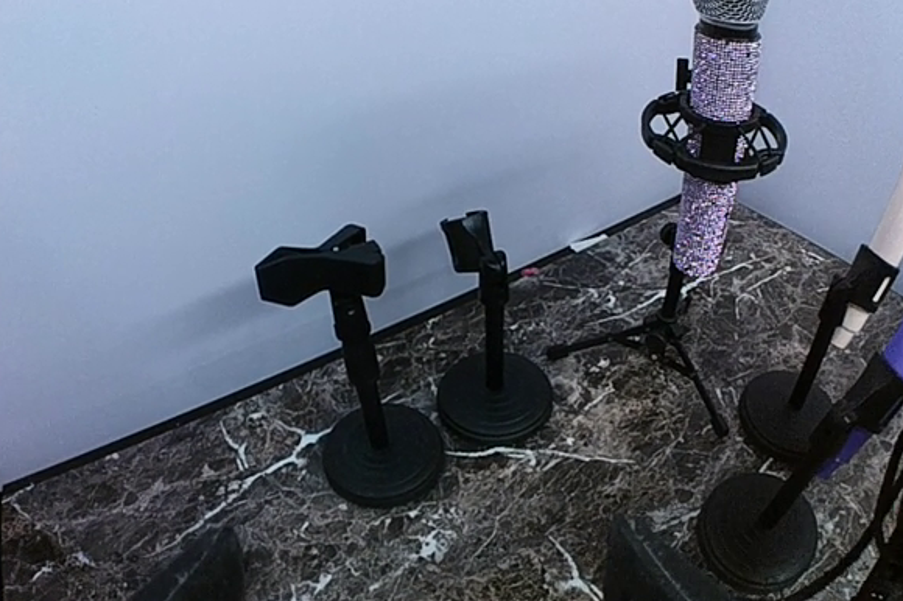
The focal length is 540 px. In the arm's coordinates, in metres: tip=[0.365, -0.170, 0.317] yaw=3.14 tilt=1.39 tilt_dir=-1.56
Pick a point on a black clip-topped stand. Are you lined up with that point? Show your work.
Black clip-topped stand: at (385, 453)
Where the gripper would land if it went straight down: below the image
Error right in the image ≈ -0.055 m
Error up in the image ≈ 0.237 m
Image right, in the arm's axes = (cos(yaw), sin(yaw)) = (cos(3.14), sin(3.14)) = (-1.000, 0.002)
Image up, in the arm's axes = (-sin(yaw), cos(yaw)) = (-0.002, -1.000)
Move = error right × image right + error up × image up = -0.055 × (-1.000, 0.002) + 0.237 × (-0.002, -1.000) = (0.055, -0.237) m
New position = tip + move = (0.365, -0.170) + (0.055, -0.237) = (0.420, -0.407) m
Length of the move = √(0.055² + (-0.237)²) = 0.243 m
Lined up (within 0.02 m)? 0.243 ≥ 0.02, so no
